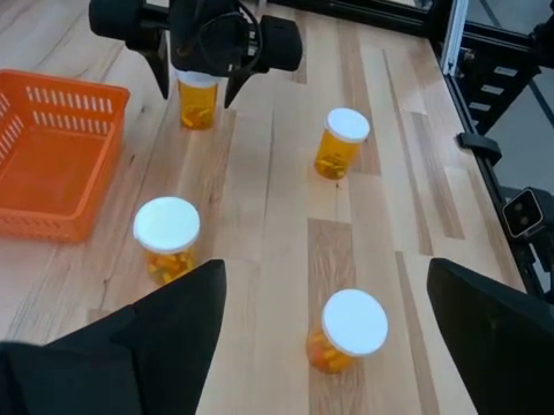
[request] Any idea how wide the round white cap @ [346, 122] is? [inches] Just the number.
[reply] 1.7
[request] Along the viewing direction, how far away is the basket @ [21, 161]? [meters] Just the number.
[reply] 0.340
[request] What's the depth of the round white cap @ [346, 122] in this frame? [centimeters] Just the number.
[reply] 37.6
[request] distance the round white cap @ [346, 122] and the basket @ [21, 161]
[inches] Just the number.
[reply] 12.2
